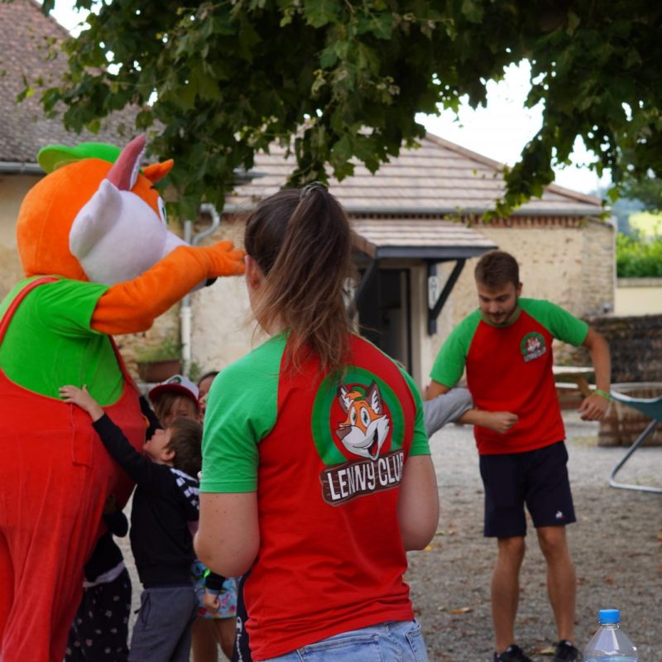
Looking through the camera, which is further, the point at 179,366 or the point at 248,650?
the point at 179,366

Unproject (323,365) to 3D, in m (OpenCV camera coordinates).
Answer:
(-0.02, 0.07, 2.34)

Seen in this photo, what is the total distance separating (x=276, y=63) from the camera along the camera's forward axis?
20.2ft

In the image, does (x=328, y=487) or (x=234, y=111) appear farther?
(x=234, y=111)

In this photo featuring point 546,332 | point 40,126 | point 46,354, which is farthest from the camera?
point 40,126

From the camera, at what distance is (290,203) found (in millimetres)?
2438

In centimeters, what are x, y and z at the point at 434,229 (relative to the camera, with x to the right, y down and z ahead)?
(176, -172, 1970)

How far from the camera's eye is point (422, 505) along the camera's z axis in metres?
2.54

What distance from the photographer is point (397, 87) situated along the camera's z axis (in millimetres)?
5434

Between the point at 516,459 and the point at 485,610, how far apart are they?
55.4 inches

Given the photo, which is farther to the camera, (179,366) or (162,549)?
(179,366)

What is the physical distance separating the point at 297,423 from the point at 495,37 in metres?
3.97

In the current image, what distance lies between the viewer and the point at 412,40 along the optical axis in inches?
235

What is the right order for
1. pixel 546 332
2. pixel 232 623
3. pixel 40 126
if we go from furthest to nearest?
1. pixel 40 126
2. pixel 546 332
3. pixel 232 623

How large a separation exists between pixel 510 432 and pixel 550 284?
16218 mm

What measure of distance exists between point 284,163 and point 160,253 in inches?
623

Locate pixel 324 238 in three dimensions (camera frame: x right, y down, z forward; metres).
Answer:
(-0.01, -0.19, 2.41)

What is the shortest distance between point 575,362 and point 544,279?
1.60 metres

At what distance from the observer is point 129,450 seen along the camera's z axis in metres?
3.85

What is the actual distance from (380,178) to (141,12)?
15.1 m

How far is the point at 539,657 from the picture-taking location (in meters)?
5.46

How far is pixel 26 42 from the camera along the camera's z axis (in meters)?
16.8

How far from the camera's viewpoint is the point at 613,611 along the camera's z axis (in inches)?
115
